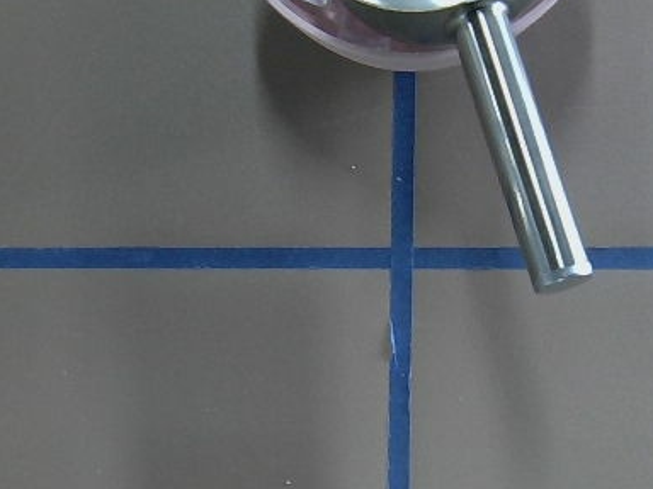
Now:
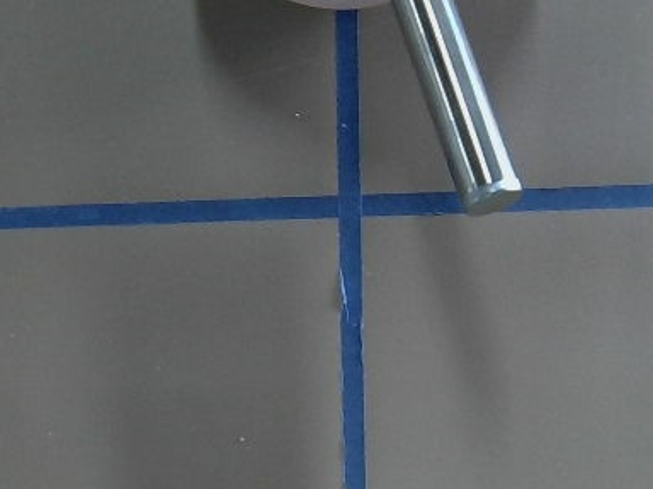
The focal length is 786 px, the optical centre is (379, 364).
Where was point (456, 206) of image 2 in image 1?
[509, 264]
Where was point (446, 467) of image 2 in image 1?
out of view
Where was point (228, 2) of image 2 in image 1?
[288, 53]
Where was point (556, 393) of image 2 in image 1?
[599, 448]
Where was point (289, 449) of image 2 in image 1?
out of view
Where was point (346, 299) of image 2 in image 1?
[395, 349]
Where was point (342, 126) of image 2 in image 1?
[397, 179]
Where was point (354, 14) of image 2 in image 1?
[413, 73]
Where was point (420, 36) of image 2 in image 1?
[497, 120]
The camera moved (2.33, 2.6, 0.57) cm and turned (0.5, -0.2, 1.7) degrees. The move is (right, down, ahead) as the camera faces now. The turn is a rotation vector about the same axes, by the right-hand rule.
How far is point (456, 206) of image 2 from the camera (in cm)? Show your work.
Match in image 1: (509, 264)
Lens distortion: small
Corrected for the turn = (509, 264) rotated by (-0.5, 0.2, -1.7) degrees = (509, 267)
Disparity in y = 267 - 206 = 61 px
Pixels from centre = 267 - 364 = -97 px
Depth = (focal length × move down - pixels from centre × move ahead) / disparity = (786 × 2.6 - (-97) × 0.57) / 61 = (2043.6 - (-55.29)) / 61 = 2098.89 / 61 = 34.4 cm
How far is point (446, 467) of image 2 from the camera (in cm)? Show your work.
Match in image 1: out of view, so can't triangulate
Depth ≈ 35.5 cm
